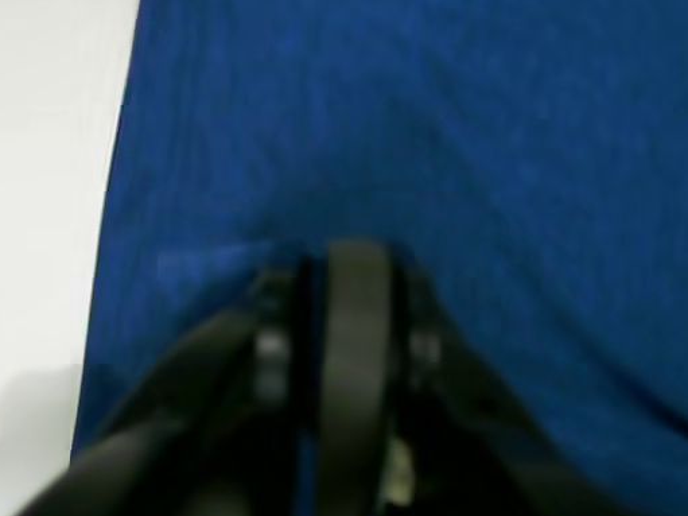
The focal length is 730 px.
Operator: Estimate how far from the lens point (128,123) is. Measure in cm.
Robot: About 22.6 centimeters.
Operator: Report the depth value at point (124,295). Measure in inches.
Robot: About 8.3 inches.
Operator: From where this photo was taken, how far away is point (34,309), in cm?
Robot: About 20.5 centimeters.
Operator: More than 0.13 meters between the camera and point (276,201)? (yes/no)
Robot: Yes.
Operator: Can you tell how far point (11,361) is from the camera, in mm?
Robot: About 199 millimeters.
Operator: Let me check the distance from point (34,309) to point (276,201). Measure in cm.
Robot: About 7.8 centimeters.
